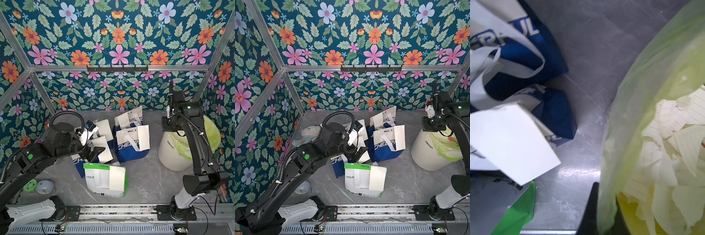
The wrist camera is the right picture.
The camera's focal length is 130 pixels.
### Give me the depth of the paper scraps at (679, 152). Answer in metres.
0.210

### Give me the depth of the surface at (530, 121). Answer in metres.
0.173

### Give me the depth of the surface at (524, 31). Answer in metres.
0.220

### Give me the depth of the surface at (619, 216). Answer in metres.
0.066

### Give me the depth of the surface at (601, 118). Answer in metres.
0.382

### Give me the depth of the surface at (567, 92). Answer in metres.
0.391

